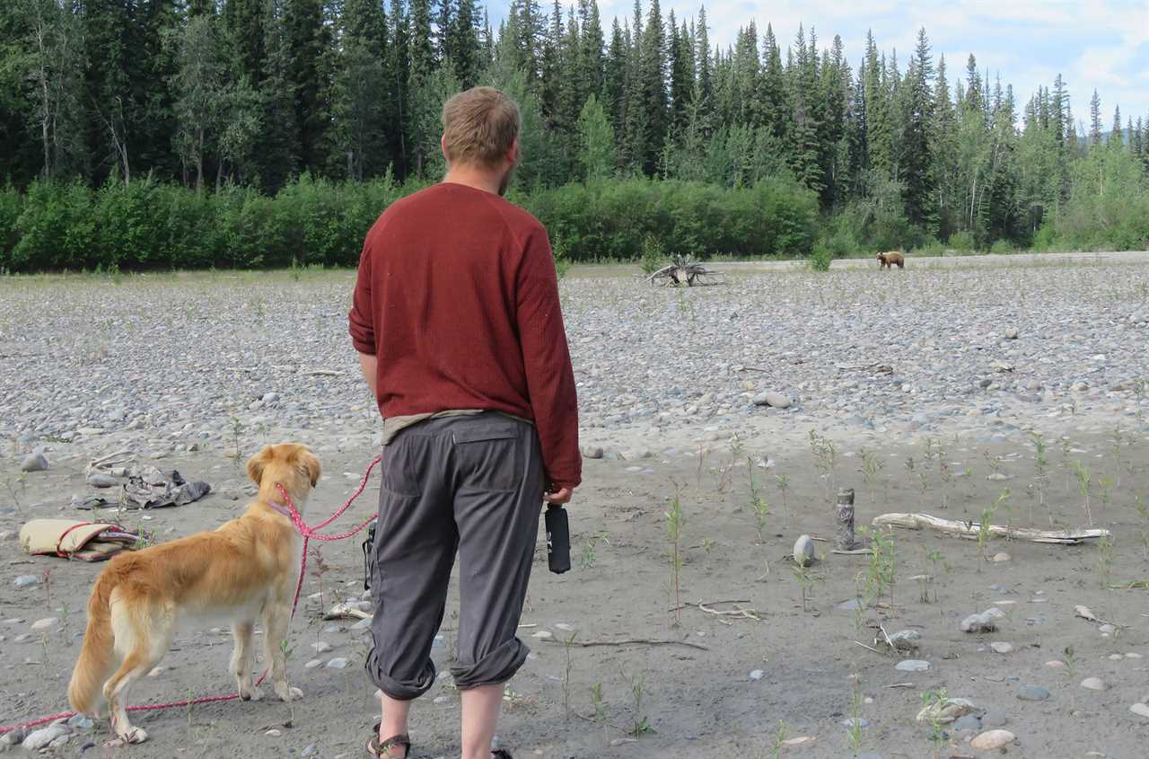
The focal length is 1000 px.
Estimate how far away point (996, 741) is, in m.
3.633
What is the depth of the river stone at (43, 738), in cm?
382.2
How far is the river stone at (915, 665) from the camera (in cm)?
439.8
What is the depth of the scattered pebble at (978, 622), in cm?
480.9
